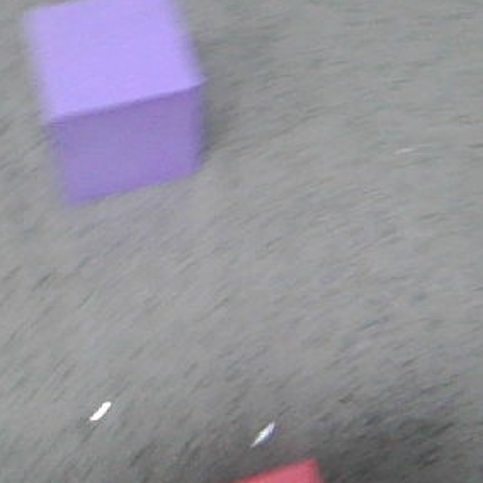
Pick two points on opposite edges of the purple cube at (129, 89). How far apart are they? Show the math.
True span ≈ 6.5 cm
Edges: (42, 108), (202, 75)
Apparent span = √((202 - 42)² + (108 - 75)²) = 163 px
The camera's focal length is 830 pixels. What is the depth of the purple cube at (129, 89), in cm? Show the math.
Depth = focal length · true span / apparent span = 830 · 6.5 / 163 = 33.1 cm
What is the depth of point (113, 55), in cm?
34.4
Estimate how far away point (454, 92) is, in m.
0.419
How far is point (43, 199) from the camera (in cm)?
37.4
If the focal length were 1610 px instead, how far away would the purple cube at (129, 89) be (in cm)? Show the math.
Depth = focal length · true span / apparent span = 1610 · 6.5 / 163 = 64.2 cm
